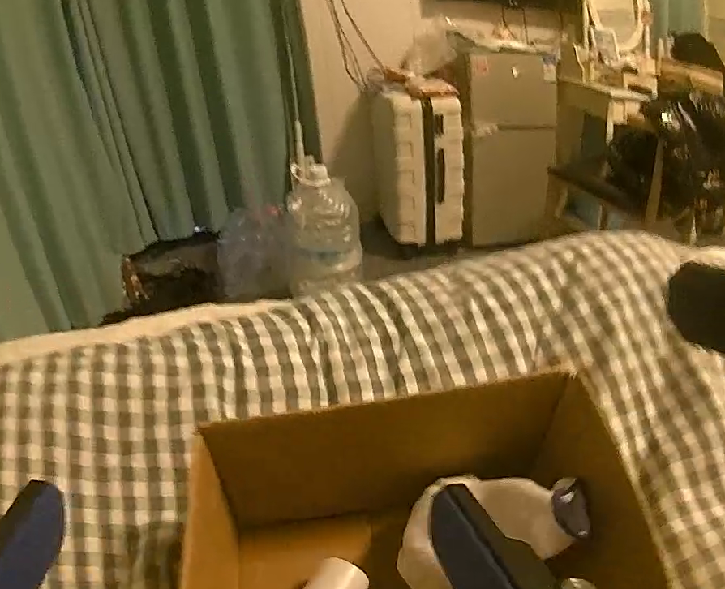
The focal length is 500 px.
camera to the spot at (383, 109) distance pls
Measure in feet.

6.0

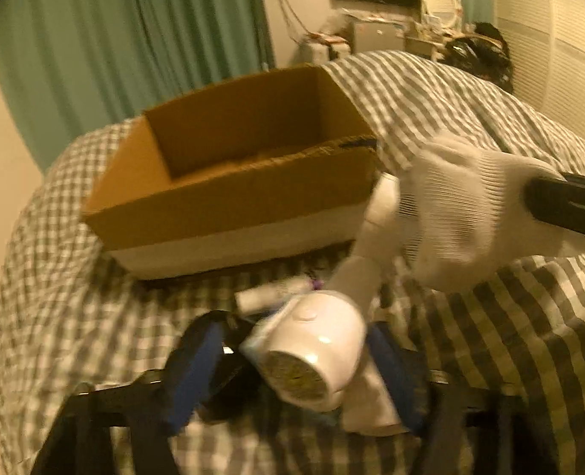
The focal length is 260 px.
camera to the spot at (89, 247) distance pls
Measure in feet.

0.8

